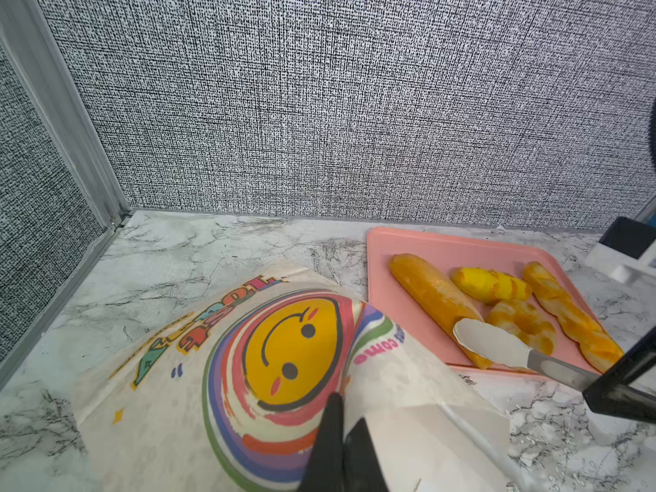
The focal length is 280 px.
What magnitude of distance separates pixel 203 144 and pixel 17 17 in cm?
23.9

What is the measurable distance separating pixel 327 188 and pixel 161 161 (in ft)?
1.032

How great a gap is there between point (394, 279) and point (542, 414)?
0.825 feet

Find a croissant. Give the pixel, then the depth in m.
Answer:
(488, 283), 0.430 m

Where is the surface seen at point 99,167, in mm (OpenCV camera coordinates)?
(-401, -129, 506)

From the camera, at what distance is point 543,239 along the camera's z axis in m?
0.593

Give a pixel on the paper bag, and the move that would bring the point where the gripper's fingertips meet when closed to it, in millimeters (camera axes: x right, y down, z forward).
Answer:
(275, 361), offset (-27, -4, 32)

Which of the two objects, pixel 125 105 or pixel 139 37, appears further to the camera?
pixel 125 105

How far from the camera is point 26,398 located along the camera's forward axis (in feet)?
0.994

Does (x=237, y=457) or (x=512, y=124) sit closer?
(x=237, y=457)

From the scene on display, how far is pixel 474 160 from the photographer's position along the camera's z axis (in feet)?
1.804

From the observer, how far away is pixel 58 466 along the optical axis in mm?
265

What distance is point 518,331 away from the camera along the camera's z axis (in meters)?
0.362

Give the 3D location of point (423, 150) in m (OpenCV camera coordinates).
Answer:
(0.190, -0.175, 0.534)

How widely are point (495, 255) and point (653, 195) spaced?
0.449 meters

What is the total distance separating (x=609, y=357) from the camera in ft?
1.179

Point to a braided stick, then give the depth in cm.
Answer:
[569, 315], 40.4 cm

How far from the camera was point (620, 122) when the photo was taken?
509 millimetres

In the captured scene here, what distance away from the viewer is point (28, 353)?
0.339m

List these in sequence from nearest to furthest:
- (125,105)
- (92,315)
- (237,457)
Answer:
(237,457)
(92,315)
(125,105)
